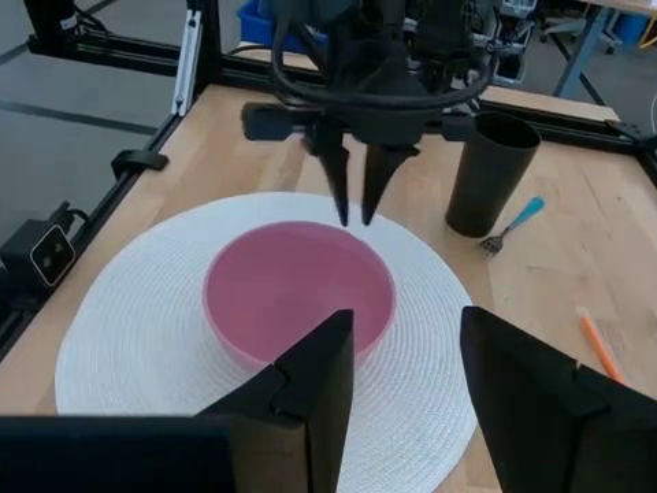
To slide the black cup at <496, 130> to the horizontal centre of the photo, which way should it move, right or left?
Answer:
left
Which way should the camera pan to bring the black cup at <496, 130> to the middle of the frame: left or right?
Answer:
right
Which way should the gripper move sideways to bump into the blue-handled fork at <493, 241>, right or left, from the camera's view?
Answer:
right
